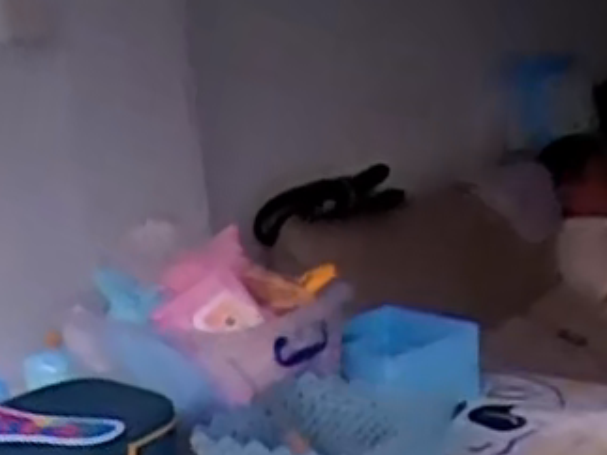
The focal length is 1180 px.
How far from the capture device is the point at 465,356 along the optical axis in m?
1.705

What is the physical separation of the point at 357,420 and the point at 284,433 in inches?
5.20

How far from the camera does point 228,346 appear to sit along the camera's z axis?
140.3 cm

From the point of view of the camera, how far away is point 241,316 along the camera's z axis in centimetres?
138.0

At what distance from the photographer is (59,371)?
1.561 metres

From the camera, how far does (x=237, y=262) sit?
1461 mm

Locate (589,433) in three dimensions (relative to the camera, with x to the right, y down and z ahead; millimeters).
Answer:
(361, 261, 1498)

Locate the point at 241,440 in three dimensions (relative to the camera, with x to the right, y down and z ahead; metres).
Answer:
(-0.067, 0.230, 1.261)

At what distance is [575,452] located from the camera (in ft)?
4.760

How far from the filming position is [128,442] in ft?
3.937

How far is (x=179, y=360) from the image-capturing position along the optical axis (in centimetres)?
143.2

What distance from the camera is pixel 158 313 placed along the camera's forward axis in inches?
56.54

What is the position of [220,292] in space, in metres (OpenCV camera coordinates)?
(-0.099, 0.078, 1.411)

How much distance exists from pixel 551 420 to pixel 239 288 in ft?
1.598
